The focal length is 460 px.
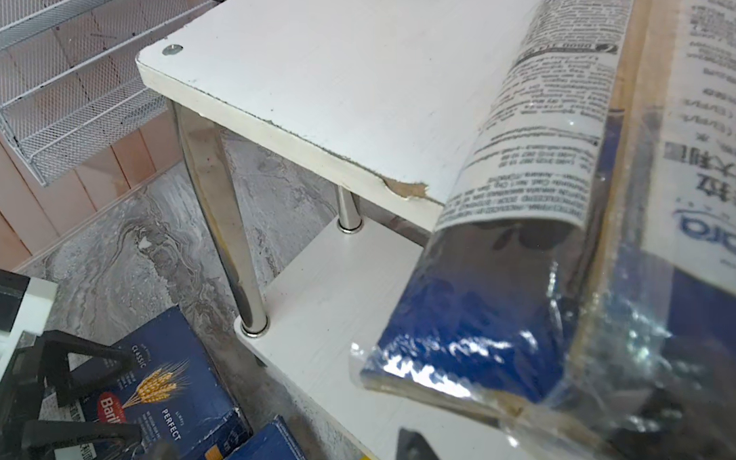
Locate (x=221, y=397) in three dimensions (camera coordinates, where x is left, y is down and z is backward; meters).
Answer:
(0.137, 0.143, -0.406)

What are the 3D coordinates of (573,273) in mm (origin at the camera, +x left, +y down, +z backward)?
(-48, 9, -122)

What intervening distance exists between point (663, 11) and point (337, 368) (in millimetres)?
341

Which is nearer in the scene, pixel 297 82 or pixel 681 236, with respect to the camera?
pixel 681 236

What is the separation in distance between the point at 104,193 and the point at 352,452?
20.86 inches

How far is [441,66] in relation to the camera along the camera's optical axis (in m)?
0.217

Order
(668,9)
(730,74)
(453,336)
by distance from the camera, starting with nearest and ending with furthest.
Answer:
(453,336), (730,74), (668,9)

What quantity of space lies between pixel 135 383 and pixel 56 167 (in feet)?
0.941

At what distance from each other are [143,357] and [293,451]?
170mm

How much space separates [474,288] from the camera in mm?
125

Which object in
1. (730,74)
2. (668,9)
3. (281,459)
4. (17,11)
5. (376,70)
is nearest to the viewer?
(730,74)

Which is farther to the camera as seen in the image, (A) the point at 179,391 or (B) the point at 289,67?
(A) the point at 179,391

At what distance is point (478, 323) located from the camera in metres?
0.120

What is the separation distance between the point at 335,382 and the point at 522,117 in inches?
12.61

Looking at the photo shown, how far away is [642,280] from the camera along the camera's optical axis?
0.119 metres

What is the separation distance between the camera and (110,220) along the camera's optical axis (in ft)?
2.096

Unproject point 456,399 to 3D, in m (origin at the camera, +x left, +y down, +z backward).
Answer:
(-0.020, 0.038, -0.119)

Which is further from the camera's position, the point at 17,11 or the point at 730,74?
the point at 17,11

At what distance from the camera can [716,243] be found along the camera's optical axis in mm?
123

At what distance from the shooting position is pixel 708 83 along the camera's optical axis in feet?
0.516

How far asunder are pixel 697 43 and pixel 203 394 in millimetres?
405

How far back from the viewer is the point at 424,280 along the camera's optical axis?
13.3cm

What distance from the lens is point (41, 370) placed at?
12.26 inches
